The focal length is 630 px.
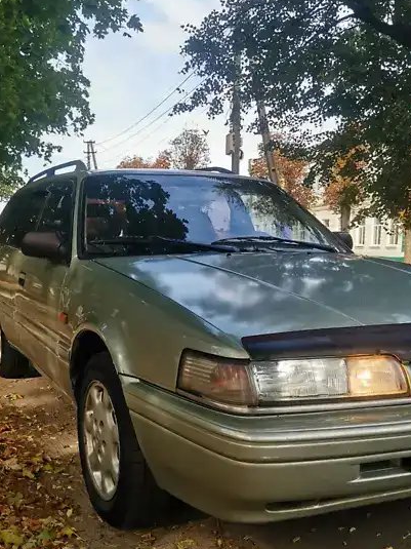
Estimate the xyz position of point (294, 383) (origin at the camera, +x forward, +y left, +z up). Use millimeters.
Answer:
(2194, -311, -381)

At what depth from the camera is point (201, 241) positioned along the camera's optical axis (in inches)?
137

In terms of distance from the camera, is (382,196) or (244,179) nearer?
(244,179)

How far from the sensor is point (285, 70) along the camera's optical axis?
49.0 feet

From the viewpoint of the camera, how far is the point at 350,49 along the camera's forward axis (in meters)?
14.2

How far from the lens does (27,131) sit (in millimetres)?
14254

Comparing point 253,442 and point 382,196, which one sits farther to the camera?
point 382,196

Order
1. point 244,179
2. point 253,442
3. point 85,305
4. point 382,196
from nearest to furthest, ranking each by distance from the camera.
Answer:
point 253,442
point 85,305
point 244,179
point 382,196

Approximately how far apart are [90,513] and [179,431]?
1030mm

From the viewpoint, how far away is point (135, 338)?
259 cm

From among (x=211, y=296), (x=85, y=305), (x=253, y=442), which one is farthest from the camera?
(x=85, y=305)

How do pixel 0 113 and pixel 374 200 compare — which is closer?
pixel 0 113

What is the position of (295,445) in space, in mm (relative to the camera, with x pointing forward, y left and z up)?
(2108, -304, -578)

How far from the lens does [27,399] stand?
5.06 m

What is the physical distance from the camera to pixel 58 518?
2.92m

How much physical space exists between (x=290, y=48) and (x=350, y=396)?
1415cm

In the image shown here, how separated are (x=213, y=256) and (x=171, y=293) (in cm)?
75

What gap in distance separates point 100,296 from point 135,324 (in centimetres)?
42

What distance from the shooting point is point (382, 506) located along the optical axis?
3.02 meters

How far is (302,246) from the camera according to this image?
3.75m

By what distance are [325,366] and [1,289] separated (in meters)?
3.82

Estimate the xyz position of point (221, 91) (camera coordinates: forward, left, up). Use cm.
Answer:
(1648, -41, 470)

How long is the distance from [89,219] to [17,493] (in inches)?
61.3
